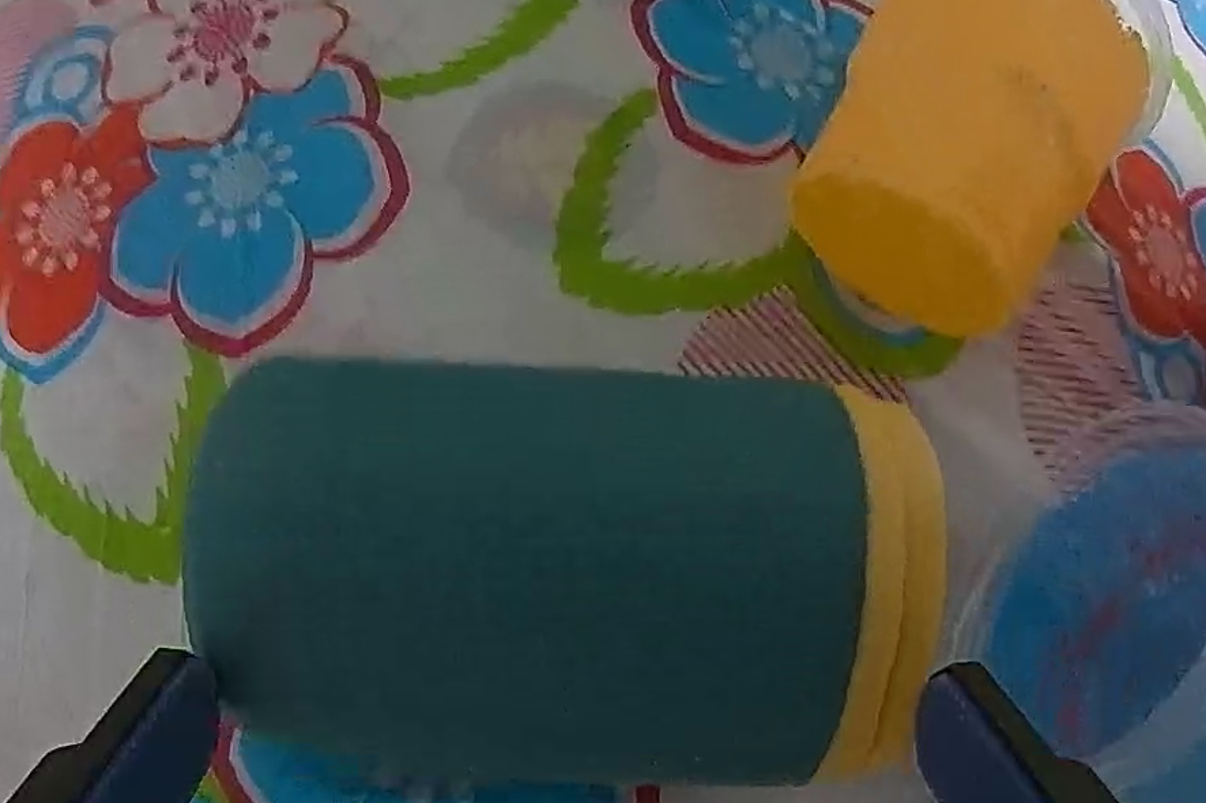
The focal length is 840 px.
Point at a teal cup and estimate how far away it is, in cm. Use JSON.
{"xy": [527, 570], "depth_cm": 11.1}
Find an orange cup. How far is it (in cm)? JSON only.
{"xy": [975, 123], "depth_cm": 13.6}
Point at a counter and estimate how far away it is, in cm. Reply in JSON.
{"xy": [418, 40], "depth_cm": 19.7}
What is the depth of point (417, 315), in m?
0.176
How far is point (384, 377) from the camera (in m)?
0.126
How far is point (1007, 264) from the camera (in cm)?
13.9
